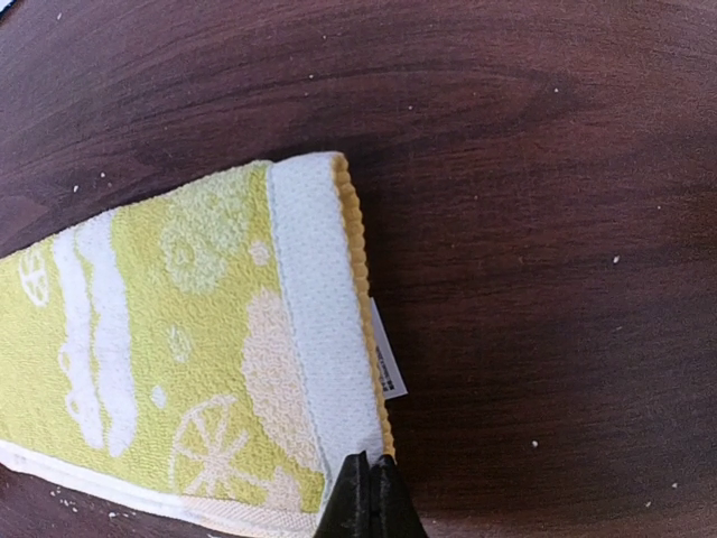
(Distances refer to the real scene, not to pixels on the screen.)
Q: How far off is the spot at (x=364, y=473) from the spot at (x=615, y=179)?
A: 10.8 centimetres.
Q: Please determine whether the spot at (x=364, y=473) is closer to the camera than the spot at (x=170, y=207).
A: Yep.
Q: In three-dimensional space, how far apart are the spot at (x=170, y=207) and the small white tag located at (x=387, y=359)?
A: 8.4 centimetres.
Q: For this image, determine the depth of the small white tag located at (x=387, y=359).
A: 10.8 centimetres.
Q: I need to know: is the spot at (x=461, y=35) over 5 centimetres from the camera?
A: Yep.
